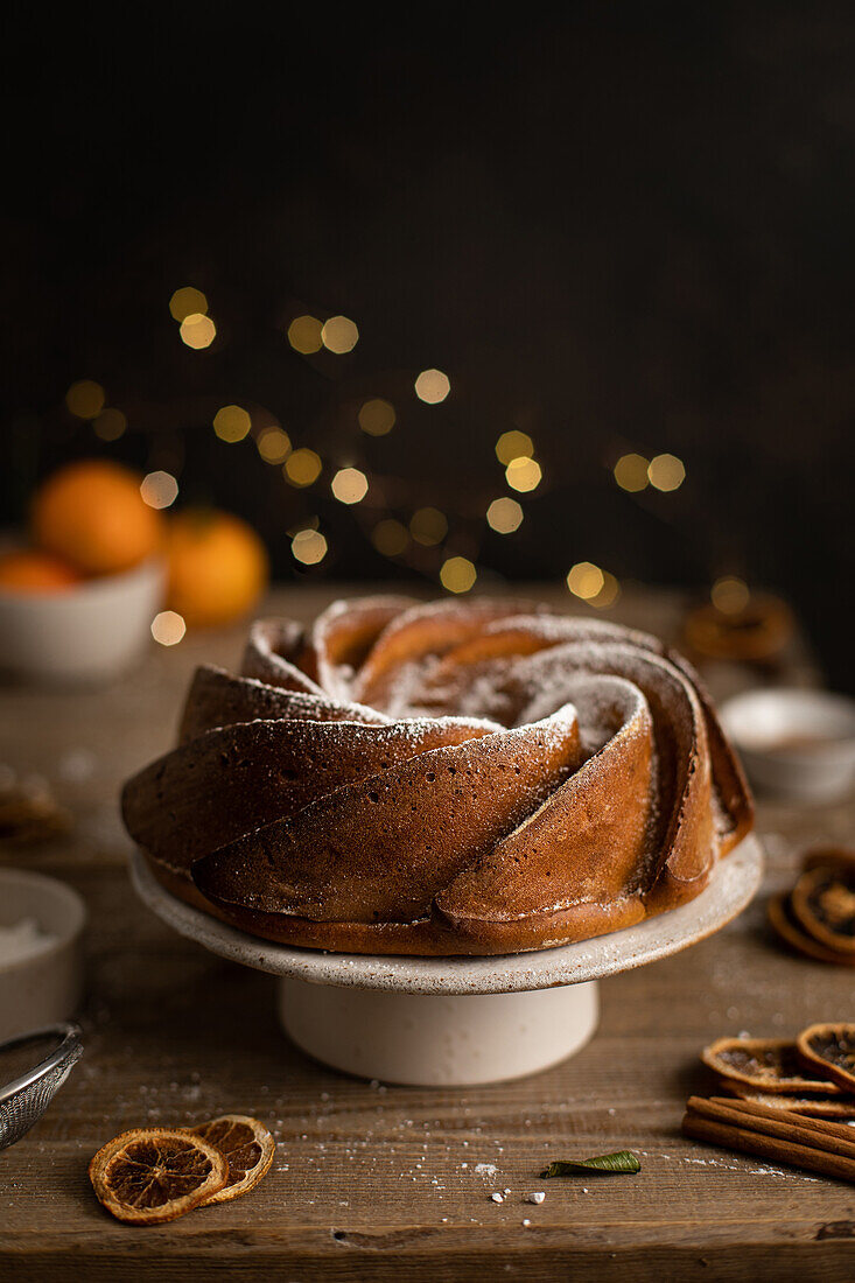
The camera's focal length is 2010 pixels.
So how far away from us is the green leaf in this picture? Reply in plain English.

Looks like 72.0 centimeters.

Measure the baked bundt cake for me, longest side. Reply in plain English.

close to 22.5 centimeters

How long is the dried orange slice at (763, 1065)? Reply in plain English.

Looks like 5.4 centimeters.

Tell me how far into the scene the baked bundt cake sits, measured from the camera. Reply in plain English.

71.8 centimeters from the camera.

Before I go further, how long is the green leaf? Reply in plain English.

That's around 3.5 centimeters.

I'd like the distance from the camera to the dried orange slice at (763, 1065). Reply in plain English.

Its depth is about 77.8 centimeters.

